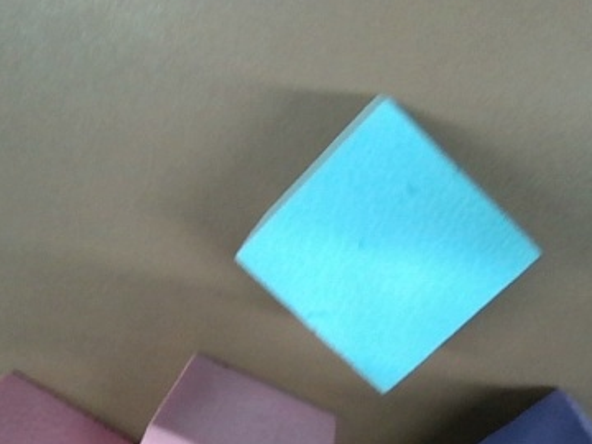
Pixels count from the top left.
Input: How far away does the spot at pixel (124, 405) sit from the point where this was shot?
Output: 257 millimetres
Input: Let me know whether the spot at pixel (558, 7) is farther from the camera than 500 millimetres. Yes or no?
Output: no
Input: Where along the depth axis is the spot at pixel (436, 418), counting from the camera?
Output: 246 millimetres
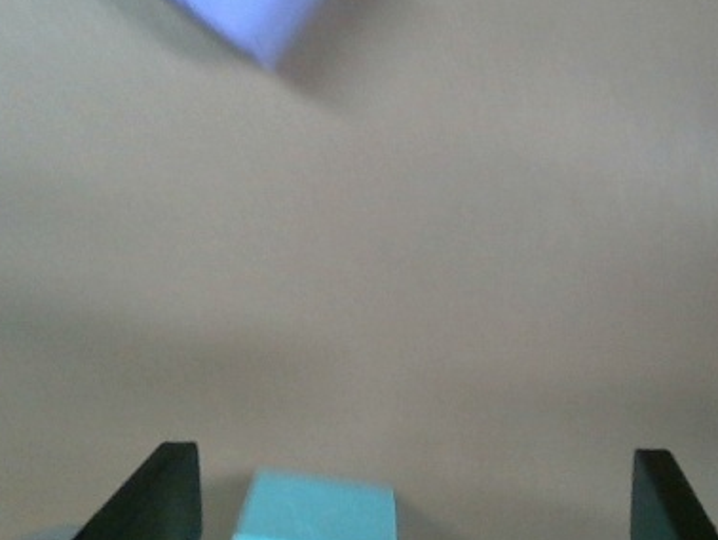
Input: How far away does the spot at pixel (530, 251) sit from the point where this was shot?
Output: 315 millimetres
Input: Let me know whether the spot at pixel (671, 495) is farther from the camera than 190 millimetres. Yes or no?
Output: no
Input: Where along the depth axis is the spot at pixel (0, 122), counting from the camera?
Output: 313 millimetres
